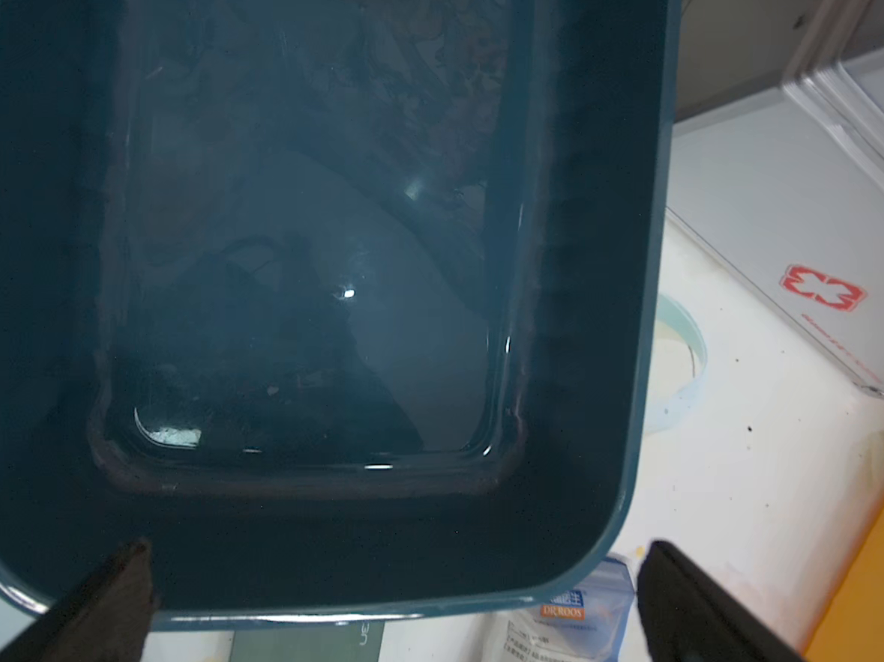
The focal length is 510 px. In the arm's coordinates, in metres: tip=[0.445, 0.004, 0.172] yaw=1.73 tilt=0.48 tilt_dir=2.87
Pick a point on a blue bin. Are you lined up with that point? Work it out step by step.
Blue bin: at (319, 73)
Going straight down, the gripper lands at: (334, 386)
Offset right in the picture ≈ -0.005 m
Offset up in the picture ≈ 0.143 m
Picture right, in the arm's axes = (cos(yaw), sin(yaw)) = (cos(1.73), sin(1.73)) = (-0.159, 0.987)
Picture up, in the arm's axes = (-sin(yaw), cos(yaw)) = (-0.987, -0.159)
Move = offset right × picture right + offset up × picture up = -0.005 × (-0.159, 0.987) + 0.143 × (-0.987, -0.159) = (-0.140, -0.028) m
Target = tip + move = (0.445, 0.004) + (-0.140, -0.028) = (0.305, -0.024) m
Distance to move = √((-0.140)² + (-0.028)²) = 0.143 m
Lined up (within 0.02 m)? 0.143 ≥ 0.02, so no
